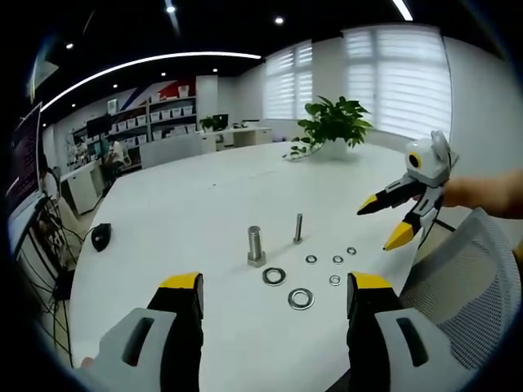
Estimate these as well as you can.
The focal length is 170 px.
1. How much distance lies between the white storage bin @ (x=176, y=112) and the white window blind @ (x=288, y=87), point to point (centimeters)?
around 259cm
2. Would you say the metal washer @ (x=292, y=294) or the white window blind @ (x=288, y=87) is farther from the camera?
the white window blind
